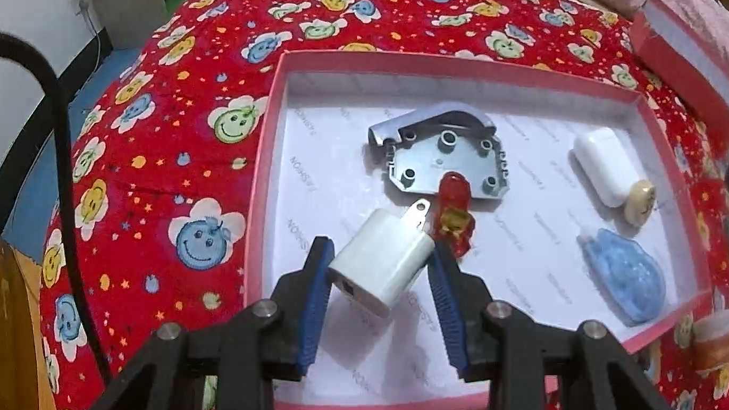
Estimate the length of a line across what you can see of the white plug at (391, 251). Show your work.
Real span ≈ 2.5 cm
Edges: (360, 227), (419, 272)
Apparent span = √((419 - 360)² + (272 - 227)²) = 74 px
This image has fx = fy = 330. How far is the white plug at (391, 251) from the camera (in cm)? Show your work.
Distance = focal length · real span / apparent span = 330 · 2.5 / 74 = 11.1 cm
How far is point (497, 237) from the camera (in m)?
0.16
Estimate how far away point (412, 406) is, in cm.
9.6
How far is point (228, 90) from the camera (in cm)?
19.4
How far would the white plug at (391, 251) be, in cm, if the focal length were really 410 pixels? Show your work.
Distance = focal length · real span / apparent span = 410 · 2.5 / 74 = 13.9 cm
